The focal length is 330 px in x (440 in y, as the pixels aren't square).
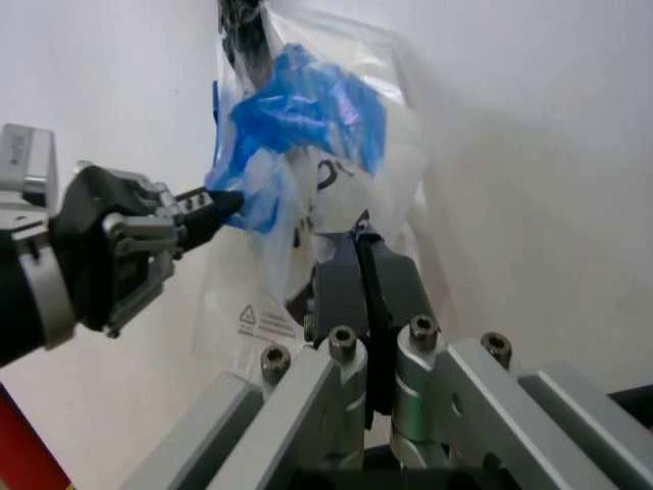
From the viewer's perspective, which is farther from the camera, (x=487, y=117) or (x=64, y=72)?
(x=64, y=72)

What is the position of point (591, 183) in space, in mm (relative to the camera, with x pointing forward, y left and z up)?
(368, -303, 54)

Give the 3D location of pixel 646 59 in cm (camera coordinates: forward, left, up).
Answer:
(32.6, -32.2, 13.9)

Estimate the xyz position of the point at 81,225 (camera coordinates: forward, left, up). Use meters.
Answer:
(0.169, 0.124, 0.009)

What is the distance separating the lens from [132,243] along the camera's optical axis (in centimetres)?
17.9

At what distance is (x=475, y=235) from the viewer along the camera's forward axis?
411mm

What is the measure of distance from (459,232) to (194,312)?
0.412 metres

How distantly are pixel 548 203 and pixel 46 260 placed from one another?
46.1cm

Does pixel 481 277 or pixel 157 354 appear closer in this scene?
pixel 481 277

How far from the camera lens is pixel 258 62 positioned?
0.375 metres

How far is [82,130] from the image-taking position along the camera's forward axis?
477mm

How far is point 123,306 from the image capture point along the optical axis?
19.3 centimetres

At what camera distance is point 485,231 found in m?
0.407

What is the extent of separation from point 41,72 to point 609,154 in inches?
28.49

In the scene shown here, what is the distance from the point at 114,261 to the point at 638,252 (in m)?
0.521

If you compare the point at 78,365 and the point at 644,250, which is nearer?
the point at 644,250

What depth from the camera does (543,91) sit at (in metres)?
0.351

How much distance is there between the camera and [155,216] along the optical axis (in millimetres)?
194

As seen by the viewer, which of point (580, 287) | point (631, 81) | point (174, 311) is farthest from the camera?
point (174, 311)

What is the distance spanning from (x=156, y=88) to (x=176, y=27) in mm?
67

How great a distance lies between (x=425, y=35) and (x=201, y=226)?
0.283 meters

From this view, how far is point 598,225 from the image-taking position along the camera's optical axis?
0.380 metres

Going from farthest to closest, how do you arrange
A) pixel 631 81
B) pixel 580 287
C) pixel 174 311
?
pixel 174 311 → pixel 580 287 → pixel 631 81
